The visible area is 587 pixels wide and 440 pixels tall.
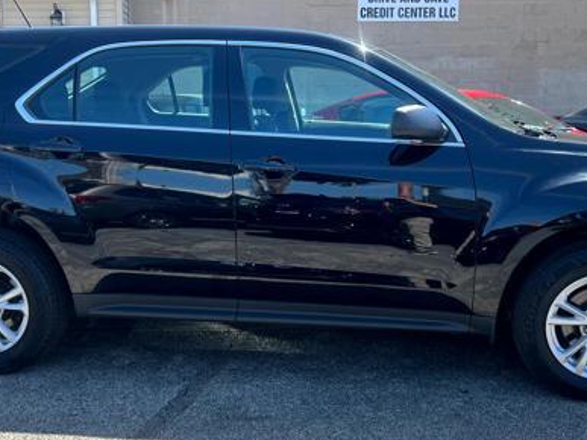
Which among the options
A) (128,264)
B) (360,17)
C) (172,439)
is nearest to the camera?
(172,439)

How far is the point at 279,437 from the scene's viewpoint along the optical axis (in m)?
3.43

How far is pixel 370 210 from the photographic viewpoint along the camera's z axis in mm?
3787

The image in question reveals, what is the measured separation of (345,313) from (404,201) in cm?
66

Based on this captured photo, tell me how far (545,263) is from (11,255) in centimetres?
276

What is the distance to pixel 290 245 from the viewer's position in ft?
12.7

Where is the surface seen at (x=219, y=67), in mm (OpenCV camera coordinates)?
(-390, -800, 4061)

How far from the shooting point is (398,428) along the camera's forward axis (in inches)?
138

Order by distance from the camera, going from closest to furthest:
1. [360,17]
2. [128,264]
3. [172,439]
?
1. [172,439]
2. [128,264]
3. [360,17]

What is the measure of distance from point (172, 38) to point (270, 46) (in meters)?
0.54

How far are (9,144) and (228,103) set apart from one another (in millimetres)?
1177

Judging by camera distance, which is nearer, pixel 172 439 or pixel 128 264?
pixel 172 439

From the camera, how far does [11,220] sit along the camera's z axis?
422 cm

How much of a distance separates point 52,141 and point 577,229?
271cm

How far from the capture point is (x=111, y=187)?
3.98 m

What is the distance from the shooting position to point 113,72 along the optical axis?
4.13 meters

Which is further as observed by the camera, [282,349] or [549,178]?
[282,349]

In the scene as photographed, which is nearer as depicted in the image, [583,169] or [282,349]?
[583,169]

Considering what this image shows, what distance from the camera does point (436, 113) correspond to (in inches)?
149

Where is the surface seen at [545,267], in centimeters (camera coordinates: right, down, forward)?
(124, 24, 374)

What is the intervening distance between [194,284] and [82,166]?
0.84 metres

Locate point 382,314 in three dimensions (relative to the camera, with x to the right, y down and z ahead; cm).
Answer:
(46, 49, 391)

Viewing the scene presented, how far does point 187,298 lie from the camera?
407 cm
